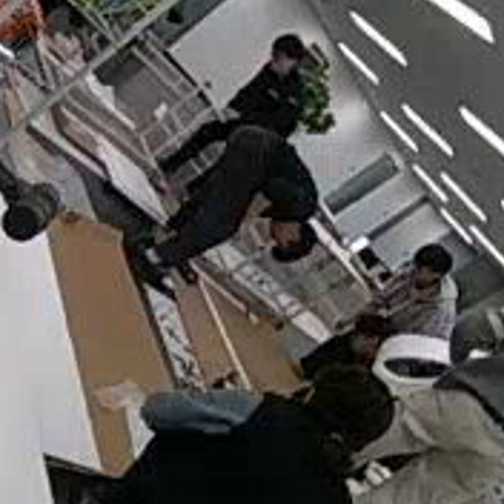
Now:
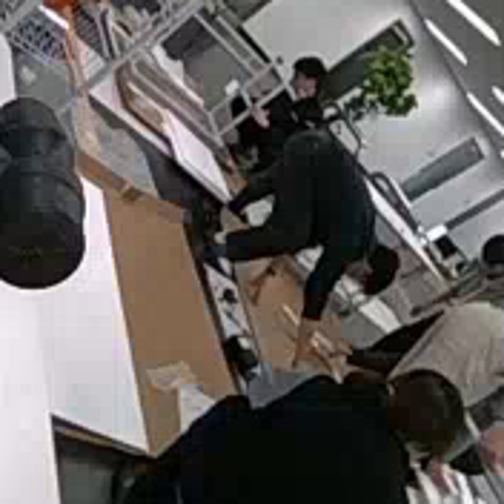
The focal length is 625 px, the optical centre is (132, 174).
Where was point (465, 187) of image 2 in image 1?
[383, 200]
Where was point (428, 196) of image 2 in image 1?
[349, 209]
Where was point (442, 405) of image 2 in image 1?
[369, 399]
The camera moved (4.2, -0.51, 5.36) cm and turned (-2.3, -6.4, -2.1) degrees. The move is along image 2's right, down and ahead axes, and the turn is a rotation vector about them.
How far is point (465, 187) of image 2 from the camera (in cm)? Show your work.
In image 1: (383, 200)
Lens distortion: small
With the camera's turn undone = (383, 200) rotated by (2.3, 6.4, 2.1) degrees = (467, 187)
Disparity in x = 467 − 465 = 2 px, too small to triangulate
Depth by eye ≈ 810.0 cm
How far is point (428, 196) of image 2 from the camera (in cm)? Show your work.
In image 1: (349, 209)
Lens distortion: small
With the camera's turn undone = (349, 209) rotated by (2.3, 6.4, 2.1) degrees = (429, 195)
Disparity in x = 429 − 428 = 1 px, too small to triangulate
Depth by eye ≈ 814.0 cm
